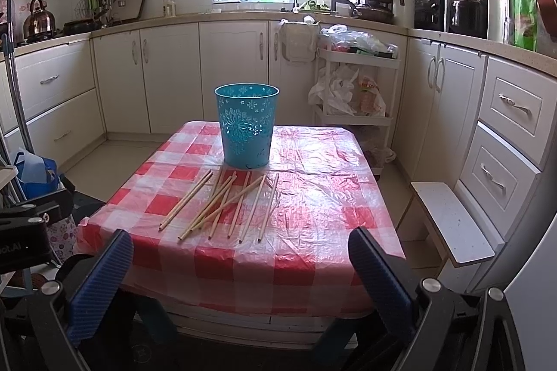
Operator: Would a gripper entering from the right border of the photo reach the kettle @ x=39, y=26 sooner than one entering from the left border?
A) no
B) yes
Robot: A
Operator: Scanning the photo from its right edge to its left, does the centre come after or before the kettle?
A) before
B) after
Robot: A
